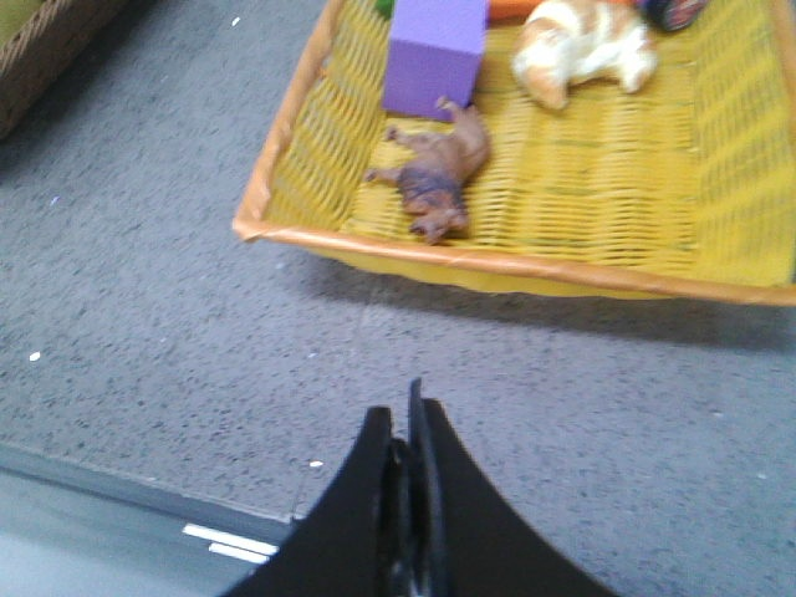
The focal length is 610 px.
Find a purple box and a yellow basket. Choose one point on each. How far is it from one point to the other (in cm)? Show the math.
Purple box: pixel (438, 36), depth ≈ 39.0 cm
Yellow basket: pixel (656, 192), depth ≈ 39.3 cm
Gap in the image plane ≈ 17.0 cm
Depth gap = 39.3 − 39.0 = 0.3 cm
Total distance = √(gap in the image plane² + depth gap²) = √(17.0² + 0.3²) = 17.0 cm
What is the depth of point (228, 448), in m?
0.320
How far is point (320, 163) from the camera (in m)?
0.371
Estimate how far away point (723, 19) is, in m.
0.442
